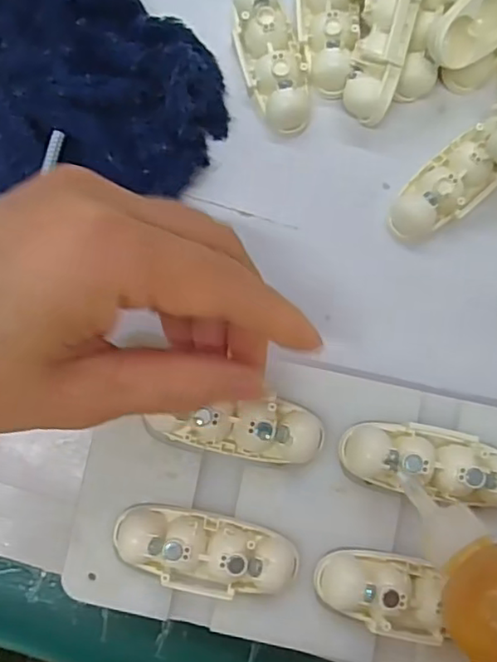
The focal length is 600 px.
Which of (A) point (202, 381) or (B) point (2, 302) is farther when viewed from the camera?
(A) point (202, 381)

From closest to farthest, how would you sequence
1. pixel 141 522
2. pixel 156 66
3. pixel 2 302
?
pixel 2 302, pixel 141 522, pixel 156 66

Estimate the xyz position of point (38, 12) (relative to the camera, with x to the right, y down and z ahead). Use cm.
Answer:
(-8.4, -12.8, 24.0)

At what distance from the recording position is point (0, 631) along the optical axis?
9.02 inches

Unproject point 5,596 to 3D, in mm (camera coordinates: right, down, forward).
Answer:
(-94, 103, 228)

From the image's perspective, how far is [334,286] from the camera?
0.245 metres

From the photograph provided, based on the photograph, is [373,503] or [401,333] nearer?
[373,503]

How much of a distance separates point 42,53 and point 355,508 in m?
0.214

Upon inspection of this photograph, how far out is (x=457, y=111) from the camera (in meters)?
0.253

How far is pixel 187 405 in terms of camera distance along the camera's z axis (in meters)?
0.171

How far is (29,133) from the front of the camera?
0.779 feet

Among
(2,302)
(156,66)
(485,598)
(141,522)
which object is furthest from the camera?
(156,66)

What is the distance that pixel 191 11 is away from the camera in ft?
0.833

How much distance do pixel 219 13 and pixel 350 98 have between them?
0.069 m

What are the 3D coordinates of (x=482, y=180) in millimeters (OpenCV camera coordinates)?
(93, -60, 244)

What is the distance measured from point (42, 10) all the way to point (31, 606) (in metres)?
0.236

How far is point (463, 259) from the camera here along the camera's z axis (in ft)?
0.816

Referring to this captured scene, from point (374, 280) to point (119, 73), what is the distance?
0.131 meters

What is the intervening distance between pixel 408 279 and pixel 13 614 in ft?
0.671

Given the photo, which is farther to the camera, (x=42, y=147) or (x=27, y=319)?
(x=42, y=147)

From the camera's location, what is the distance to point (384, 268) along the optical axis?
24.7cm

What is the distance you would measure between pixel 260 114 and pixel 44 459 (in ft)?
0.538

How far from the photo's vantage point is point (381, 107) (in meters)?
0.237
